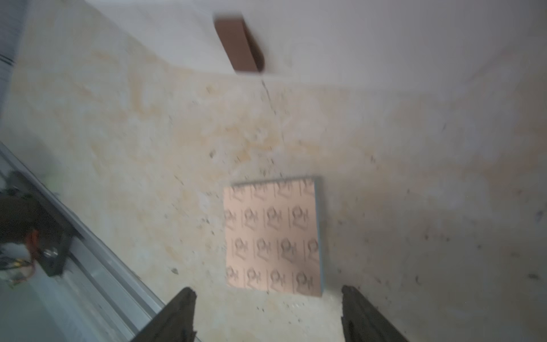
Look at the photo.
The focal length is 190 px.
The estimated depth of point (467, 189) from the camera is 4 inches.
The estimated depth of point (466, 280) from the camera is 4 inches.
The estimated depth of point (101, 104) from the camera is 10 inches.
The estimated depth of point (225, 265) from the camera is 7 inches.
